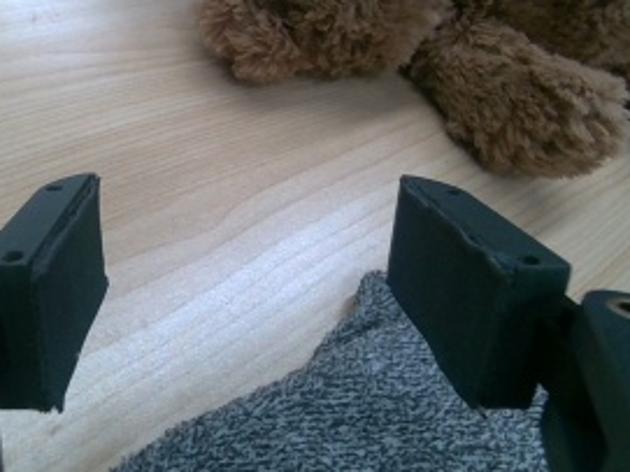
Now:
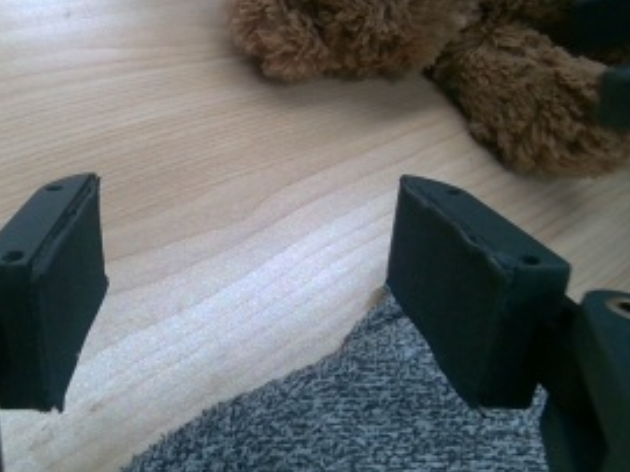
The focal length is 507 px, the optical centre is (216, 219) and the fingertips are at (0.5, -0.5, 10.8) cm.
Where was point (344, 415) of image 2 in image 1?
[310, 433]
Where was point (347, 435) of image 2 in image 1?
[312, 455]
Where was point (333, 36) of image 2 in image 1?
[304, 35]
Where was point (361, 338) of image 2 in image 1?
[330, 351]
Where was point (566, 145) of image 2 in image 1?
[541, 145]
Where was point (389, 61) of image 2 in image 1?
[362, 60]
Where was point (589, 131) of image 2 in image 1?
[563, 131]
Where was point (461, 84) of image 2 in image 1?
[437, 83]
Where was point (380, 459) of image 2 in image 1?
out of view
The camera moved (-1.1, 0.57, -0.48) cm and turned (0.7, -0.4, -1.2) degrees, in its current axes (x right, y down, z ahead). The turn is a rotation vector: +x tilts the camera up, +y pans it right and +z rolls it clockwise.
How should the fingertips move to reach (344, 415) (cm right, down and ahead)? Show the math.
In image 1: (310, 433)
Lens distortion: small
With the camera's turn undone = (310, 433) rotated by (-0.7, 0.4, 1.2) degrees = (310, 443)
Shift in x = 310 - 344 = -34 px
Pixels from centre = 310 - 216 = 94 px
Depth = (focal length · move right - pixels from centre · move ahead) / shift = (507 · (-1.1) - 94 · (-0.48)) / (-34) = (-557.7 - (-45.12)) / (-34) = -512.58 / (-34) = 15.1 cm
Right of the camera = (x - centre x) · depth / focal length = (344 - 216) · 15.1 / 507 = 3.8 cm
Down from the camera = (y - centre y) · depth / focal length = (415 - 219) · 15.1 / 507 = 5.8 cm
From the fingertips = (right, down, depth) - fingertips = (3.8, 5.8, 15.1) - (0.5, -0.5, 10.8) = (3.3, 6.3, 4.3) cm
Between the fingers? no
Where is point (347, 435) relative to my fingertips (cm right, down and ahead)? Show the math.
In image 1: (312, 455)
Lens distortion: small
With the camera's turn undone = (312, 455) rotated by (-0.7, 0.4, 1.2) degrees = (311, 465)
Shift in x = 311 - 347 = -36 px
Pixels from centre = 311 - 216 = 95 px
Depth = (focal length · move right - pixels from centre · move ahead) / shift = (507 · (-1.1) - 95 · (-0.48)) / (-36) = (-557.7 - (-45.6)) / (-36) = -512.1 / (-36) = 14.2 cm
Right of the camera = (x - centre x) · depth / focal length = (347 - 216) · 14.2 / 507 = 3.7 cm
Down from the camera = (y - centre y) · depth / focal length = (435 - 219) · 14.2 / 507 = 6.0 cm
From the fingertips = (right, down, depth) - fingertips = (3.7, 6.0, 14.2) - (0.5, -0.5, 10.8) = (3.2, 6.5, 3.4) cm
Between the fingers? no
